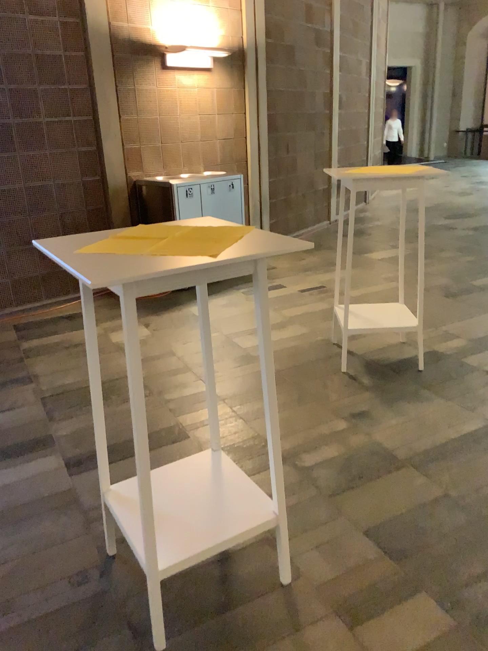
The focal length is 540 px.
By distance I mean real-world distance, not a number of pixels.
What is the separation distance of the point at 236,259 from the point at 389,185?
1.93 m

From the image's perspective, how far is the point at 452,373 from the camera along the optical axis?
10.7ft

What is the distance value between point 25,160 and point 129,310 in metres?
3.82

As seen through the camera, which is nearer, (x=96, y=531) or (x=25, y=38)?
(x=96, y=531)

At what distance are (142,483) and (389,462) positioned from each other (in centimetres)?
141

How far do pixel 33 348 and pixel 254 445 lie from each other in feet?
6.95

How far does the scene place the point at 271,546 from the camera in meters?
2.03

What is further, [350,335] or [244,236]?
[350,335]

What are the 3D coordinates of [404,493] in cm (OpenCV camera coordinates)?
(67, 71, 227)

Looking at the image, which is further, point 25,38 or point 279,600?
point 25,38

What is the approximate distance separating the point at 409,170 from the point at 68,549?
2498mm

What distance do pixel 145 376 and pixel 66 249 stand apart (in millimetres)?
2080

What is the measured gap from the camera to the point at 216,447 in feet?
6.81

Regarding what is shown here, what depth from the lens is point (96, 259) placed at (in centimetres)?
132

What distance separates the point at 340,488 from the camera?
2322 millimetres

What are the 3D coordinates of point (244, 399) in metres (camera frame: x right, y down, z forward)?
(-0.01, 0.44, 3.13)

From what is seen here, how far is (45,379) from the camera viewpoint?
3.49 meters

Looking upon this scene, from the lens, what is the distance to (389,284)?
4.81m

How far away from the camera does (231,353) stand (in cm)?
377

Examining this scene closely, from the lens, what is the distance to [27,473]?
2.53 m

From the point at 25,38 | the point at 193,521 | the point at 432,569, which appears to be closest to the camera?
the point at 193,521

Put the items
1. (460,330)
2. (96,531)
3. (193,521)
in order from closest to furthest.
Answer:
(193,521), (96,531), (460,330)

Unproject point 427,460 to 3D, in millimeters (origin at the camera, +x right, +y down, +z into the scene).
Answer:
(831, 624, 2471)
